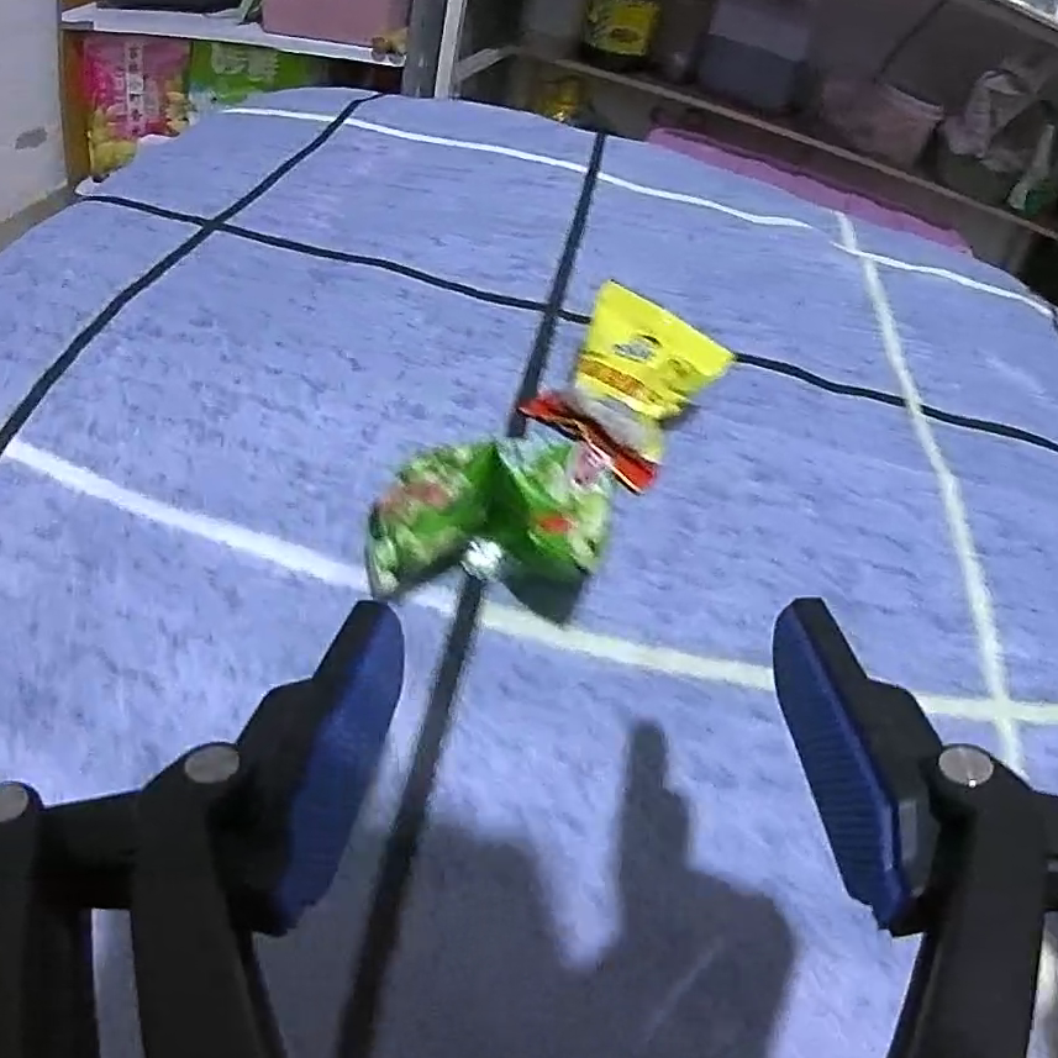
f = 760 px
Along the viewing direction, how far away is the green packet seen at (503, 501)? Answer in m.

0.183

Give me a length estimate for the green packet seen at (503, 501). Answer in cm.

6.8

